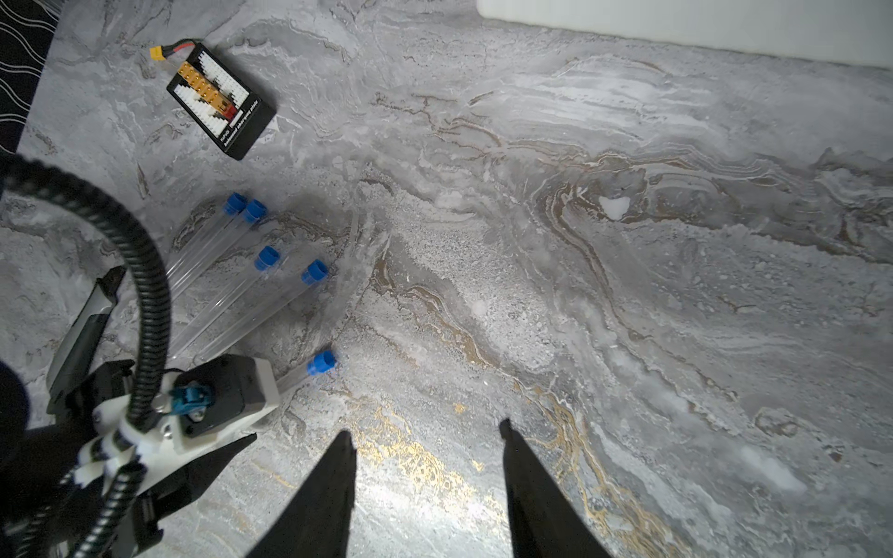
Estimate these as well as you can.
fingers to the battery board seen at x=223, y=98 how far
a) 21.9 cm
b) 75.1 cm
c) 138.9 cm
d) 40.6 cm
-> d) 40.6 cm
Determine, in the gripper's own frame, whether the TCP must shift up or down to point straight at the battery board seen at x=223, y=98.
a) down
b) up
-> b) up
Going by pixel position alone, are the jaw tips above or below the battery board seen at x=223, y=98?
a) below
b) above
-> a) below
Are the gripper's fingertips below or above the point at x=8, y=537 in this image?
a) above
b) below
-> a) above
